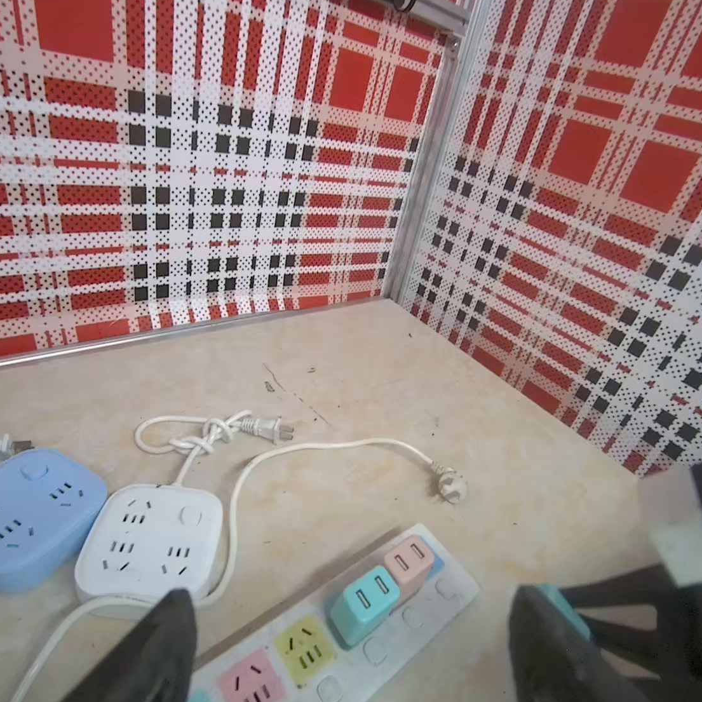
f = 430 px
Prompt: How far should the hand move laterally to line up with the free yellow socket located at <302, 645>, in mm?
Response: 33 mm to the left, approximately.

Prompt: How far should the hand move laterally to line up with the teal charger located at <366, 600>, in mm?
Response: 12 mm to the right, approximately.

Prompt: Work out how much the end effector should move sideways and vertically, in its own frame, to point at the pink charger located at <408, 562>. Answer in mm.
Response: The sideways and vertical offset from the gripper's axis to the pink charger located at <408, 562> is 45 mm to the right and 181 mm down.

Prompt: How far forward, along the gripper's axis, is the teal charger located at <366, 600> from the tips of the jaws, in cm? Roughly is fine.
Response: The teal charger located at <366, 600> is 14 cm ahead.

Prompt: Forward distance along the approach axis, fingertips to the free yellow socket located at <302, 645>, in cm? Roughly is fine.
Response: Roughly 13 cm ahead of the tips.

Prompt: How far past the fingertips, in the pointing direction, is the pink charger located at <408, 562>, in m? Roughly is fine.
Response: About 0.17 m, forward only.

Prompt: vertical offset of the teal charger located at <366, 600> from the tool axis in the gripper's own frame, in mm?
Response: The TCP, moving up or down in the end effector's frame to center on the teal charger located at <366, 600>, needs to go 179 mm down.

